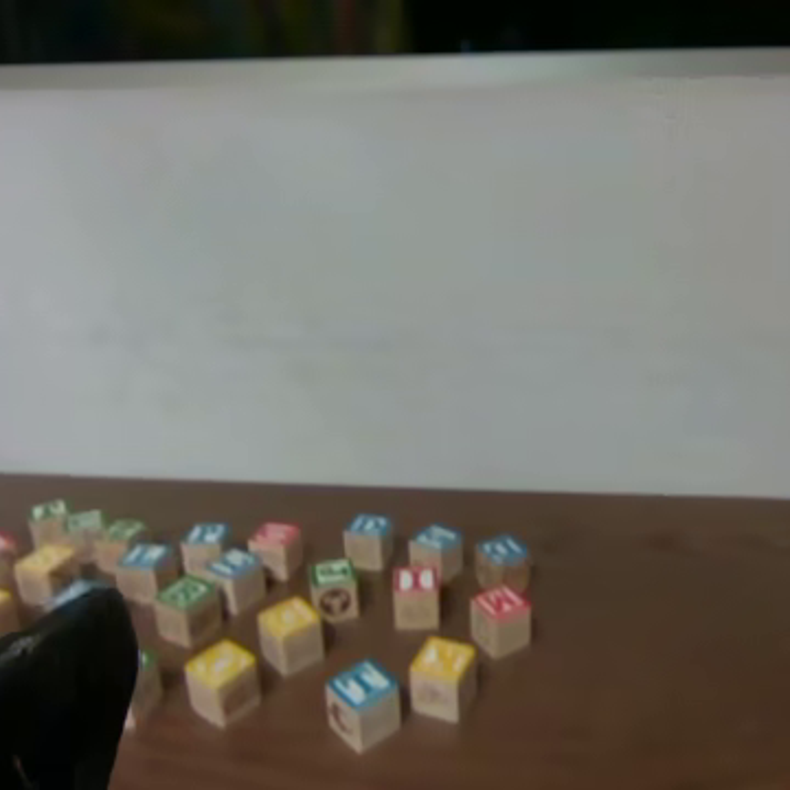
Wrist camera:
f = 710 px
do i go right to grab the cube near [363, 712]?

no

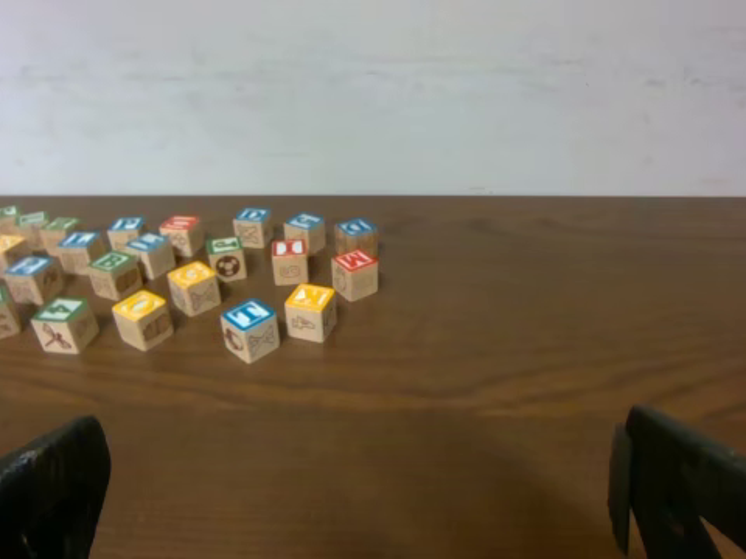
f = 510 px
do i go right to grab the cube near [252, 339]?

no

